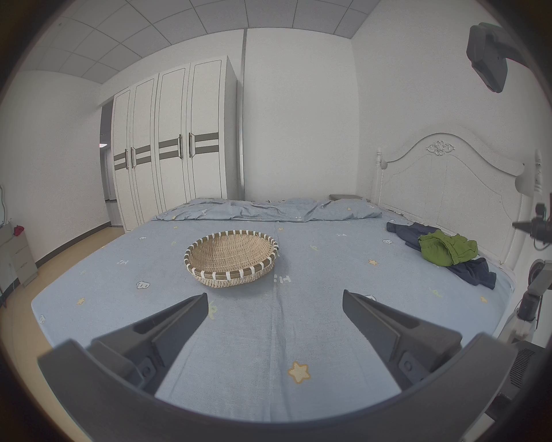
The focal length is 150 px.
By my estimate, the spot at pixel (250, 94) is 1.5 m from the camera.
The distance between the camera and the spot at pixel (282, 296) comes out to 0.3 m.
The camera sees the spot at pixel (238, 164) at a depth of 1.7 m.
In camera coordinates, the spot at pixel (285, 346) has a depth of 0.2 m.
Going straight from the spot at pixel (285, 346) to the spot at pixel (360, 192) covers 2.0 m.
